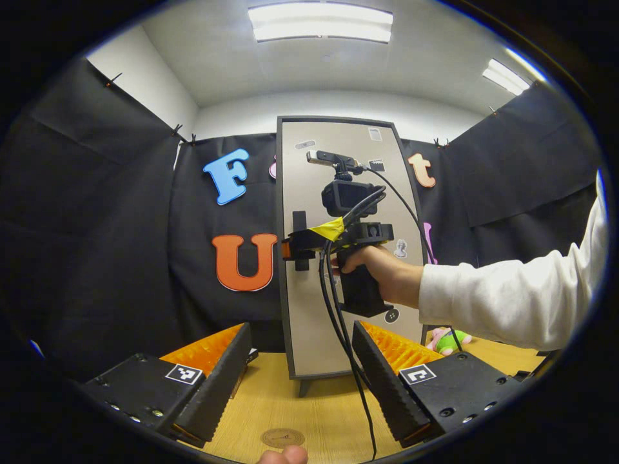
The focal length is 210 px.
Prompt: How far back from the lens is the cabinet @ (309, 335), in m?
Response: 0.426 meters

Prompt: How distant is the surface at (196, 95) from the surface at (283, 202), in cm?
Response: 233.8 centimeters

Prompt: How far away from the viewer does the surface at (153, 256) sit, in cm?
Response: 72.8 centimeters

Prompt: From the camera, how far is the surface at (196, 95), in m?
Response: 1.564 meters

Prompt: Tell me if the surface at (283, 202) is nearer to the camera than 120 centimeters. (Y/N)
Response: Y

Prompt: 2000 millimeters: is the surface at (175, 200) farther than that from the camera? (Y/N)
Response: N

